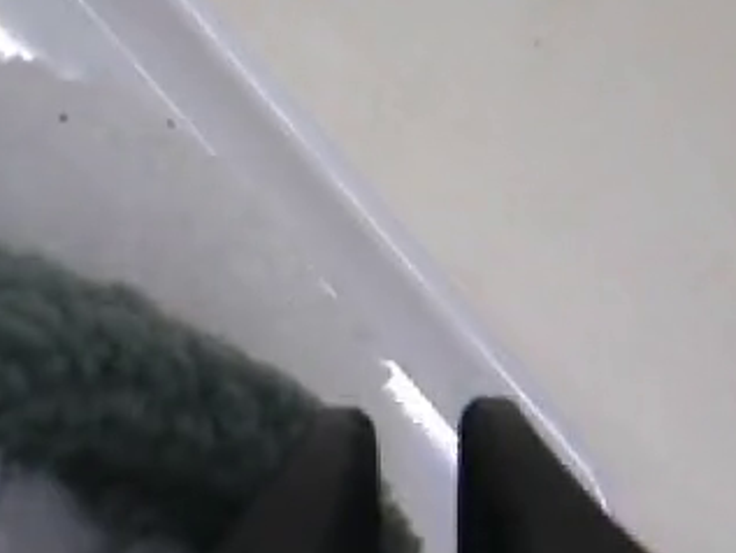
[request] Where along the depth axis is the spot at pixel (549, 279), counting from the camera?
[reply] From where the picture was taken, the spot at pixel (549, 279) is about 27.1 centimetres away.
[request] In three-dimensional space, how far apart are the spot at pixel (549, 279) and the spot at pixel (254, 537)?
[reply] The 3D distance between the spot at pixel (549, 279) and the spot at pixel (254, 537) comes to 19.0 centimetres.
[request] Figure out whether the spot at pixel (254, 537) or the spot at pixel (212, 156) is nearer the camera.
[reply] Between the spot at pixel (212, 156) and the spot at pixel (254, 537), the one more in the foreground is the spot at pixel (254, 537).
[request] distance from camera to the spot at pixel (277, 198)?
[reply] The spot at pixel (277, 198) sits 25.7 centimetres from the camera.
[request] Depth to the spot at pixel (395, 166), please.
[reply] From the look of it, the spot at pixel (395, 166) is 26.3 centimetres from the camera.
